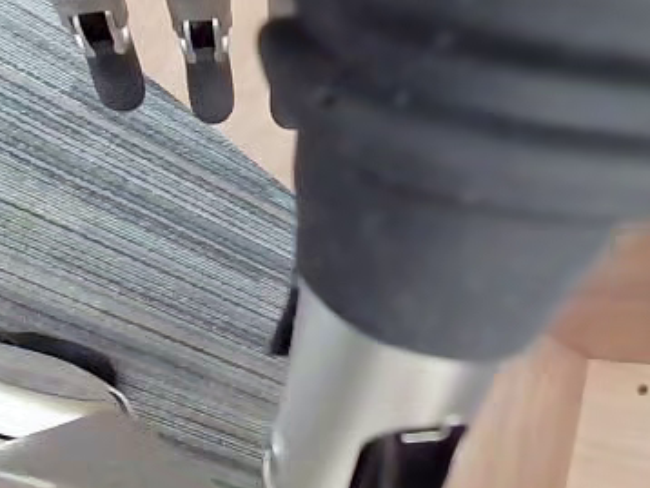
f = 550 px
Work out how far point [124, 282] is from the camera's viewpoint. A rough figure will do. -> Relative to the camera, point [124, 282] sits at a depth of 22 inches.
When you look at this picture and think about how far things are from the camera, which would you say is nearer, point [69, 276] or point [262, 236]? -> Of point [69, 276] and point [262, 236], the one in front from the camera's view is point [69, 276].
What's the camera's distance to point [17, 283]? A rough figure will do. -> The camera is separated from point [17, 283] by 20 inches.
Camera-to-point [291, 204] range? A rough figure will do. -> Measured from the camera, point [291, 204] is 26 inches away.
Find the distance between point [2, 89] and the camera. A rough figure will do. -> Seen from the camera, point [2, 89] lies at a depth of 20 inches.
